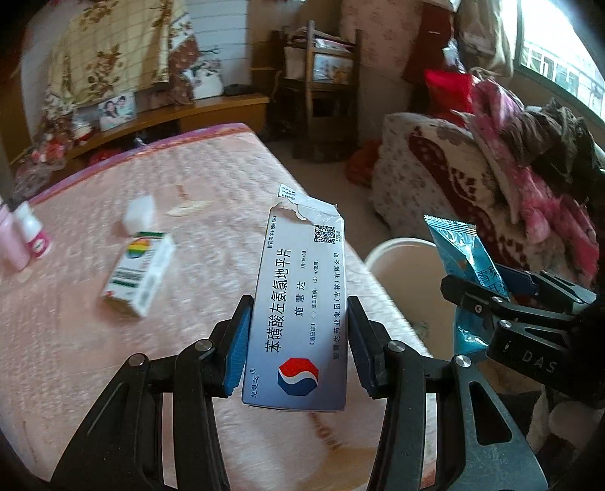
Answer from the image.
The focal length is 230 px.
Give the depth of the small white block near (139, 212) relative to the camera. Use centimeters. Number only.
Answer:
27.3
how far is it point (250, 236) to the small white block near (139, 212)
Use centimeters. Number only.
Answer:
17.1
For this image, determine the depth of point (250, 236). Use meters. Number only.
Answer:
0.292
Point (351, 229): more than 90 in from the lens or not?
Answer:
No
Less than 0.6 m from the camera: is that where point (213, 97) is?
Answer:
No
